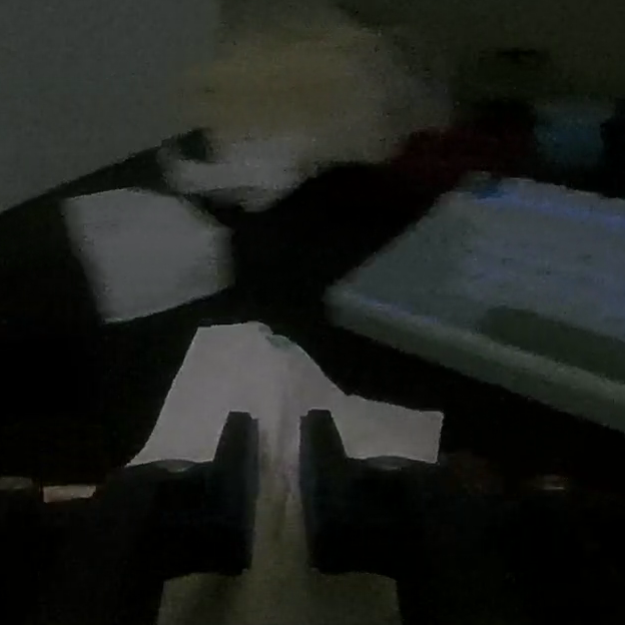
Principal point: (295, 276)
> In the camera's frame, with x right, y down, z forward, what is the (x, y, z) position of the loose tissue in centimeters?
-7.0, -0.9, 38.6
